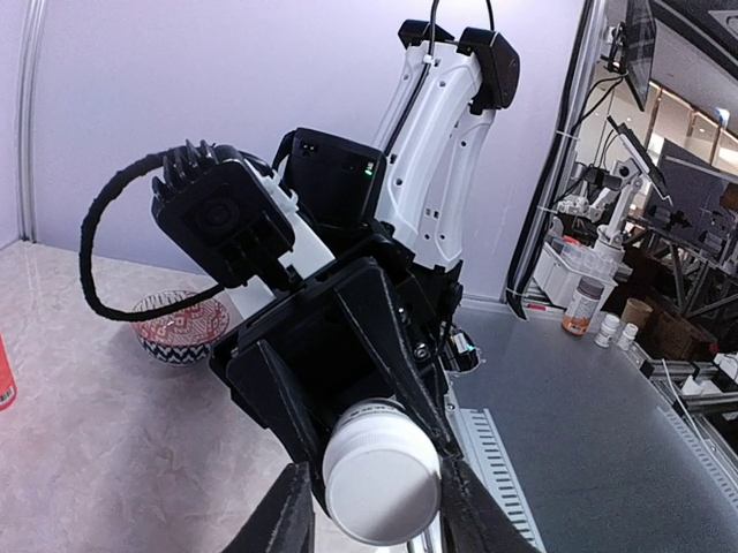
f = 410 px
Horizontally in the image, which side of the gripper is the patterned bowl at (170, 331) on? left
The patterned bowl at (170, 331) is fixed in place; which horizontal direction should the white cap at (381, 461) be shifted to reach it? left
Looking at the patterned bowl at (170, 331), would the white cap at (381, 461) have to come closer to the camera or go farther from it to end up there? farther
